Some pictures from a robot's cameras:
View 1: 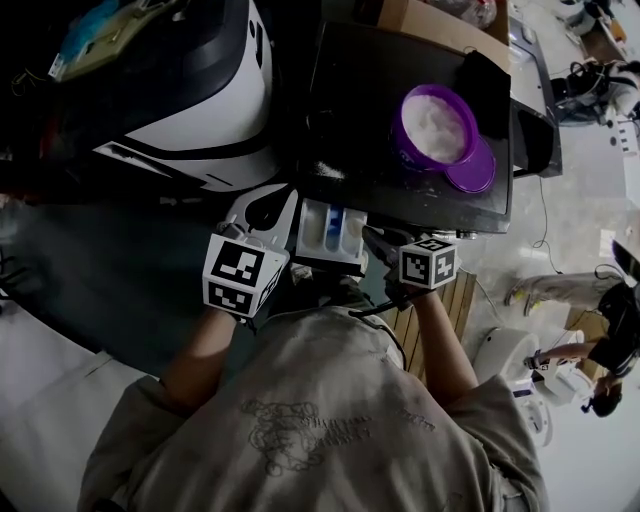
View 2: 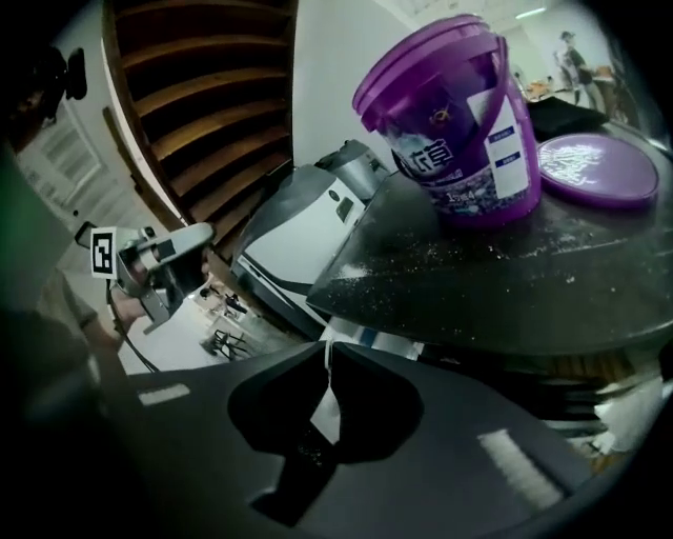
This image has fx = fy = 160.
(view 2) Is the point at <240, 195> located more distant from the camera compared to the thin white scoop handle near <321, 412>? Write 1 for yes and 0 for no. 1
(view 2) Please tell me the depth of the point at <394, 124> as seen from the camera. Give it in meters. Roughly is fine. Around 0.10 metres
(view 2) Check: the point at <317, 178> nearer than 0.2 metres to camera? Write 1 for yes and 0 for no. 0
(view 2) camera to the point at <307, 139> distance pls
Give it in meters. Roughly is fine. Around 1.33 metres
